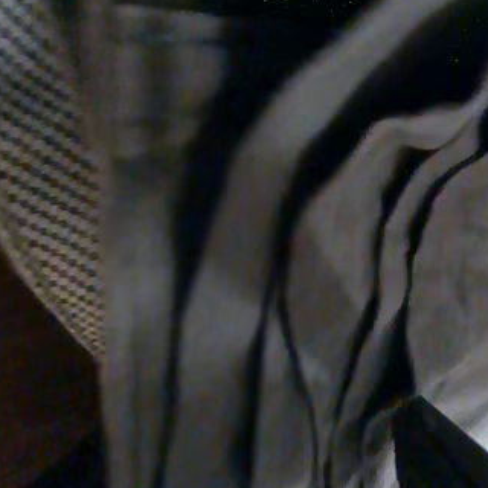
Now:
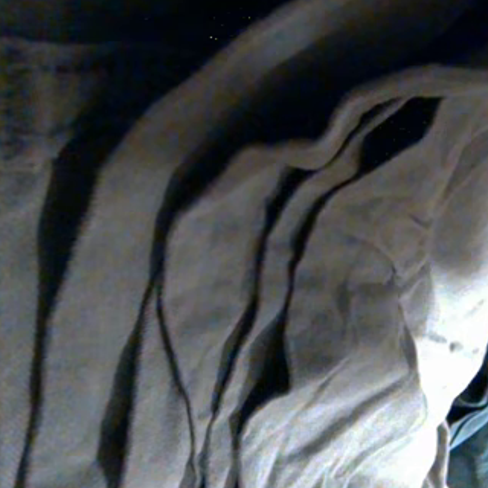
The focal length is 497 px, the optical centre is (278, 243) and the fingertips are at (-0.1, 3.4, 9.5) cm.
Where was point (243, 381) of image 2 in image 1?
[363, 384]
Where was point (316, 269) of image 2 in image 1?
[433, 260]
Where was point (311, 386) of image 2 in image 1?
[432, 385]
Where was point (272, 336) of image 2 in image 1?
[392, 334]
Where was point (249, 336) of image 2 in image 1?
[370, 334]
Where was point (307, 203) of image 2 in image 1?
[423, 188]
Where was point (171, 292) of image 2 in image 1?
[294, 286]
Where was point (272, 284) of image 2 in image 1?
[391, 277]
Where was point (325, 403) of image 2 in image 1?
[445, 403]
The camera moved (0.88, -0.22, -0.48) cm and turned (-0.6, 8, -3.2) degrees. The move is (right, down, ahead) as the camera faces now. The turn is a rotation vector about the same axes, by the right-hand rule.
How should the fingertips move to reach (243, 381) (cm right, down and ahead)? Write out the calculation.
Same point in image 1: (363, 384)
Lens distortion: small
With the camera's turn undone = (363, 384) rotated by (0.6, -8, 3.2) degrees = (285, 379)
Shift in x = 285 - 243 = 42 px
Pixels from centre = 285 - 278 = 7 px
Depth = (focal length * move right - pixels from centre * move ahead) / shift = (497 * 0.88 - 7 * (-0.48)) / 42 = (437.36 - (-3.36)) / 42 = 440.72 / 42 = 10.5 cm
Right of the camera = (x - centre x) * depth / focal length = (243 - 278) * 10.5 / 497 = -0.7 cm
Down from the camera = (y - centre y) * depth / focal length = (381 - 243) * 10.5 / 497 = 2.9 cm
Offset = (right, down, depth) - fingertips = (-0.7, 2.9, 10.5) - (-0.1, 3.4, 9.5) = (-0.6, -0.5, 1.0) cm
Would the fingertips close on that exact spot? maybe
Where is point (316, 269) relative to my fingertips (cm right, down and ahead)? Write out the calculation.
Same point in image 1: (433, 260)
Lens distortion: small
With the camera's turn undone = (433, 260) rotated by (0.6, -8, 3.2) degrees = (359, 261)
Shift in x = 359 - 316 = 43 px
Pixels from centre = 359 - 278 = 81 px
Depth = (focal length * move right - pixels from centre * move ahead) / shift = (497 * 0.88 - 81 * (-0.48)) / 43 = (437.36 - (-38.88)) / 43 = 476.24 / 43 = 11.1 cm
Right of the camera = (x - centre x) * depth / focal length = (316 - 278) * 11.1 / 497 = 0.8 cm
Down from the camera = (y - centre y) * depth / focal length = (269 - 243) * 11.1 / 497 = 0.6 cm
Offset = (right, down, depth) - fingertips = (0.8, 0.6, 11.1) - (-0.1, 3.4, 9.5) = (0.9, -2.8, 1.6) cm
Would the fingertips close on that exact spot? no
